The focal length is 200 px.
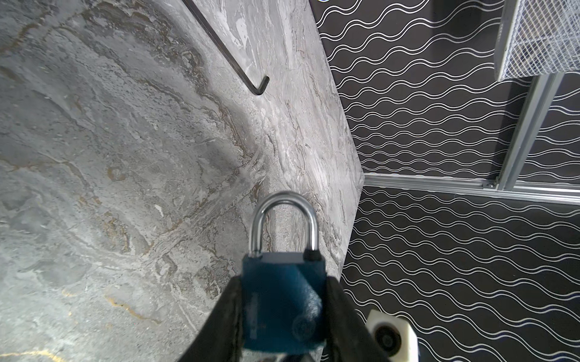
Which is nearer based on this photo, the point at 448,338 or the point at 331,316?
the point at 331,316

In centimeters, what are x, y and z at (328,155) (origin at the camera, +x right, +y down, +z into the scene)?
(11.5, -3.5, 53.1)

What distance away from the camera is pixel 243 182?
0.992 feet

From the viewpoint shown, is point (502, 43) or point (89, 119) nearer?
point (89, 119)

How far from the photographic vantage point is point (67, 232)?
159 millimetres

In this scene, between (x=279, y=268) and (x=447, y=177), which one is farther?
(x=447, y=177)

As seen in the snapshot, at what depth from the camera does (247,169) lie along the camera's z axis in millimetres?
307

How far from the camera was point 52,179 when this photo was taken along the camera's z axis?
0.499 feet

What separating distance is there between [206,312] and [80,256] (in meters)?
0.157

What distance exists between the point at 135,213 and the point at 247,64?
8.98 inches

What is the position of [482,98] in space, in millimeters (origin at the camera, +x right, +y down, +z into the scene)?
(466, -156, 477)

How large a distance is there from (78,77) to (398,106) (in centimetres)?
64.5

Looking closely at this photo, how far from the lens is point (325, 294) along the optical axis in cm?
8.4

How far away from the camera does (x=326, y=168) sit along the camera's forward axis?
0.522m

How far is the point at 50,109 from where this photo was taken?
14.9 centimetres

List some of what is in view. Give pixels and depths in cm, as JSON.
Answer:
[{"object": "hex key", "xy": [226, 50], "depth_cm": 26.4}, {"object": "blue padlock", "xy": [284, 304], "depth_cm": 8.2}]

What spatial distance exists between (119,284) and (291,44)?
0.408 metres

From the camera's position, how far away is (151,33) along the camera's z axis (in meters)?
0.199
